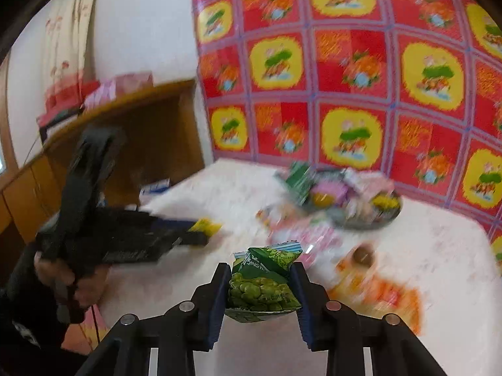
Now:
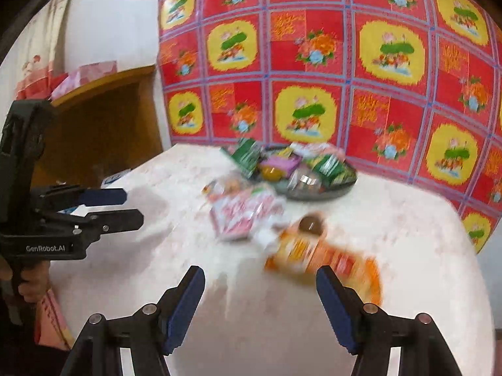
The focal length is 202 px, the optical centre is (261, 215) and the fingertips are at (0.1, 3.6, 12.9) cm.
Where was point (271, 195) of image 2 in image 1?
[330, 228]
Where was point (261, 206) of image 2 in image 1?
[322, 239]
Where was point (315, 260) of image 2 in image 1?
[370, 293]
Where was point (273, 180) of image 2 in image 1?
[323, 206]
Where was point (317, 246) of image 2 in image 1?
[371, 279]
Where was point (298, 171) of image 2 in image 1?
[355, 204]
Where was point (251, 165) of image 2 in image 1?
[305, 191]
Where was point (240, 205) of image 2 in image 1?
[302, 237]
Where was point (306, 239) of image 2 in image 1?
[359, 271]
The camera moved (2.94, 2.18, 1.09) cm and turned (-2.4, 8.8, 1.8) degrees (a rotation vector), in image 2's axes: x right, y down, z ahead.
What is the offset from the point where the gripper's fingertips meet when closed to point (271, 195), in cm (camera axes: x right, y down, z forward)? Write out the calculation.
Same point in image 1: (330, 228)
Lens distortion: too large to triangulate
Depth ≈ 19.9 cm
Right of the camera = (x − centre x) × depth / focal length = (271 − 261) × 19.9 / 202 = 1.0 cm
Down from the camera = (y − centre y) × depth / focal length = (195 − 215) × 19.9 / 202 = -2.0 cm
From the fingertips = (right, down, depth) − fingertips = (1.0, -2.0, 19.9) − (0.1, 3.6, 12.9) = (0.9, -5.6, 7.0) cm
Between the fingers? no
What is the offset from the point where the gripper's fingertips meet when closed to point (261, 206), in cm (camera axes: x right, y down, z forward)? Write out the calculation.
Same point in image 1: (322, 239)
Lens distortion: small
Without the rotation = (322, 239) rotated by (2.4, -8.8, -1.8) degrees = (290, 228)
Parallax in x = 290 − 261 = 29 px
Pixels from centre = 290 − 261 = 29 px
Depth = (focal length × move right − pixels from centre × move ahead) / parallax = (202 × 2.94 − 29 × 1.09) / 29 = (593.88 − 31.61) / 29 = 562.27 / 29 = 19.4 cm
Right of the camera = (x − centre x) × depth / focal length = (261 − 261) × 19.4 / 202 = 0.0 cm
Down from the camera = (y − centre y) × depth / focal length = (206 − 215) × 19.4 / 202 = -0.9 cm
From the fingertips = (right, down, depth) − fingertips = (0.0, -0.9, 19.4) − (0.1, 3.6, 12.9) = (-0.1, -4.5, 6.5) cm
Between the fingers? no
